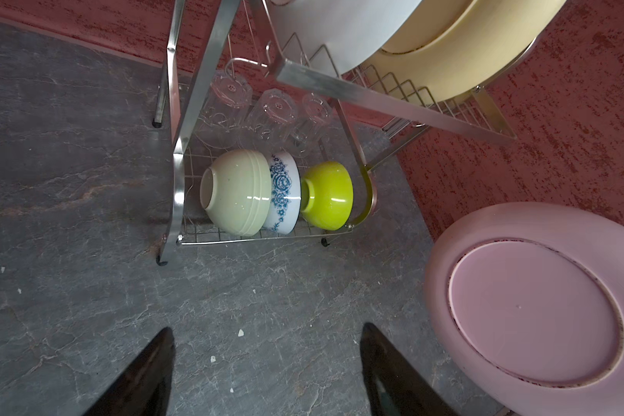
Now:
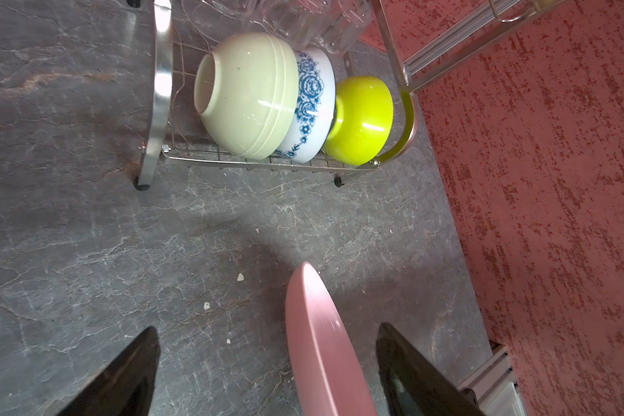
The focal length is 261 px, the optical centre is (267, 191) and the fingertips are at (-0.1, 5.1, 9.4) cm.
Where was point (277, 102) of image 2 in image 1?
[257, 195]
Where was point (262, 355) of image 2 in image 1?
[261, 403]
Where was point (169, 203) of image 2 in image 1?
[182, 274]
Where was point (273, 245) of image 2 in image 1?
[268, 303]
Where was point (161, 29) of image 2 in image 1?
[177, 163]
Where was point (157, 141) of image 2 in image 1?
[175, 233]
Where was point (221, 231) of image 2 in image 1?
[224, 294]
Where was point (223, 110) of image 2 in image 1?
[220, 206]
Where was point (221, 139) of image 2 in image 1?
[220, 224]
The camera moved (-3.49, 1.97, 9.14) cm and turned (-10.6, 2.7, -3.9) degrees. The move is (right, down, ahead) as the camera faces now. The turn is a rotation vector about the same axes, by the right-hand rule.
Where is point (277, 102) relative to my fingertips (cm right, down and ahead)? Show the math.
Same point in image 1: (257, 195)
Lens distortion: small, but non-square pixels can throw off triangulation
Estimated depth ~ 22.3 cm
Right of the camera ~ 0.9 cm
Down from the camera ~ -7.1 cm
From the fingertips = (right, down, depth) - fingertips = (0.9, -7.1, 22.3) - (-0.1, 5.1, 9.4) = (1.0, -12.2, 12.9) cm
Between the fingers? no
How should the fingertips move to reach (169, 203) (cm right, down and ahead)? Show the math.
Same point in image 1: (182, 274)
Lens distortion: small, but non-square pixels can throw off triangulation
Estimated depth ~ 29.1 cm
Right of the camera = (x - centre x) * depth / focal length = (169 - 267) * 29.1 / 261 = -10.9 cm
Down from the camera = (y - centre y) * depth / focal length = (203 - 191) * 29.1 / 261 = 1.3 cm
From the fingertips = (right, down, depth) - fingertips = (-10.9, 1.3, 29.1) - (-0.1, 5.1, 9.4) = (-10.8, -3.8, 19.7) cm
Between the fingers? no
